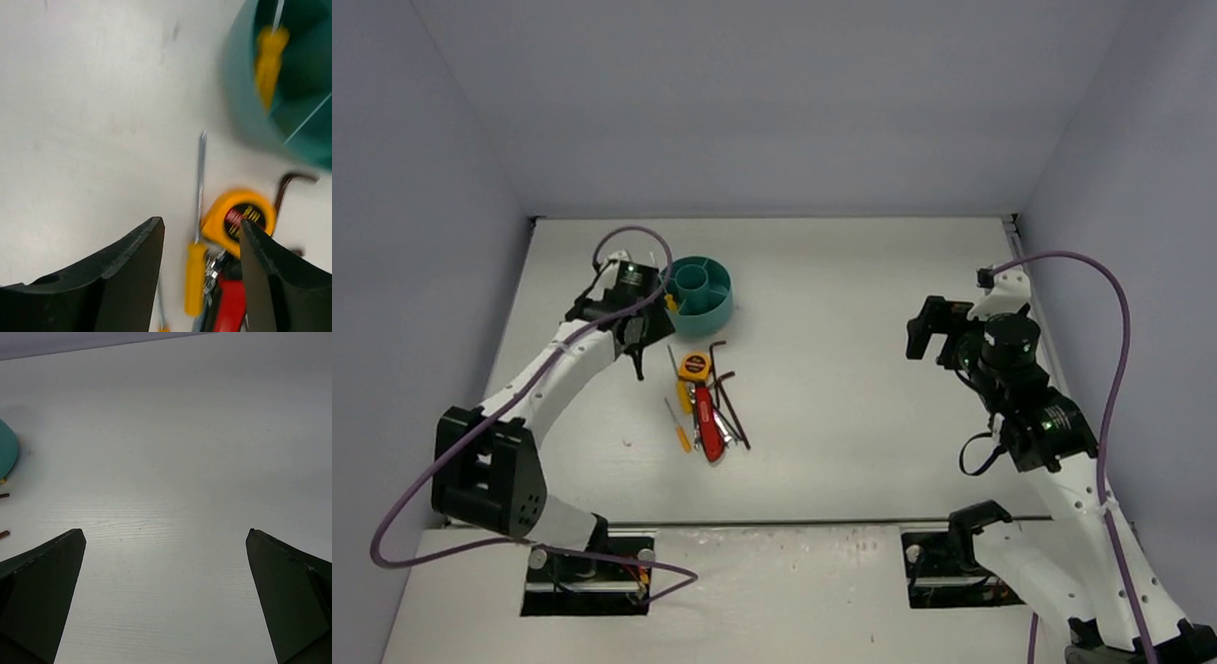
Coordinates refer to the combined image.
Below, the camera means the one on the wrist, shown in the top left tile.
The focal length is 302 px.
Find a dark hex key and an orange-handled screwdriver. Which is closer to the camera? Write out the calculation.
Dark hex key: at (282, 187), depth ≈ 27.9 cm
Orange-handled screwdriver: at (270, 53), depth ≈ 17.4 cm
Depths: 17.4 < 27.9
Answer: orange-handled screwdriver
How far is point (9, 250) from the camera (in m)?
0.245
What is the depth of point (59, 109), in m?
0.233
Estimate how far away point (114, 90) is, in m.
0.239
